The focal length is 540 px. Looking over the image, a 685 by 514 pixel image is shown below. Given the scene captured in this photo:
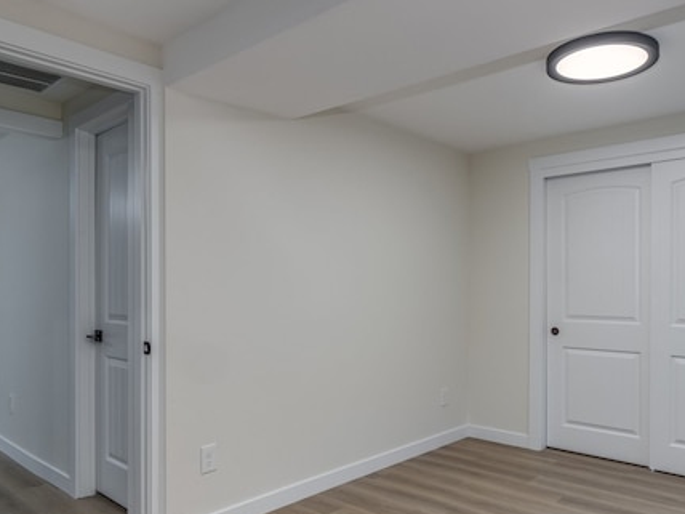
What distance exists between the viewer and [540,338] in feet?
12.4

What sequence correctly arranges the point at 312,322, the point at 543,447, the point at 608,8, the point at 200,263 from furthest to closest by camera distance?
the point at 543,447 > the point at 312,322 > the point at 200,263 > the point at 608,8

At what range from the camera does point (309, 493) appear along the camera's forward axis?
118 inches

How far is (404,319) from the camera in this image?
3.68m

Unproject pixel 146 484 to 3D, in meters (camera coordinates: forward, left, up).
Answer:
(2.44, 0.87, -1.02)

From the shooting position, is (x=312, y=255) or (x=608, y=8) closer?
(x=608, y=8)

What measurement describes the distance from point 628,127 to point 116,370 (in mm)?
3429

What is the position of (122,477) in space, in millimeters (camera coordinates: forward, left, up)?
(2917, 1164, -1181)

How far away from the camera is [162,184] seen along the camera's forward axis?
253 cm

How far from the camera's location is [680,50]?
7.88ft

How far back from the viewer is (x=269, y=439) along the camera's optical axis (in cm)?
285

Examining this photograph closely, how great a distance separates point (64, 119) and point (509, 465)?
345 cm

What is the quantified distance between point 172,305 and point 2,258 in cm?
213

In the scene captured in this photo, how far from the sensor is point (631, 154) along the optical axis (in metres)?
3.41

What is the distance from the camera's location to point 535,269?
3.83 meters

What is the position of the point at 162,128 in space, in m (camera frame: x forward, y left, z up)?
(2.57, 0.79, 0.56)

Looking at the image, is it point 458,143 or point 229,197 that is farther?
point 458,143

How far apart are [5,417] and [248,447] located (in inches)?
85.9

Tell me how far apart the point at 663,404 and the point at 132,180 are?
328cm

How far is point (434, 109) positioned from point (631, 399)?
2.27 metres

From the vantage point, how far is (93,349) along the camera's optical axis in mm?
3166

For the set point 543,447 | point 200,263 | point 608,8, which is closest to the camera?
point 608,8

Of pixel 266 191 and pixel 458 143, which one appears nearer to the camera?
pixel 266 191
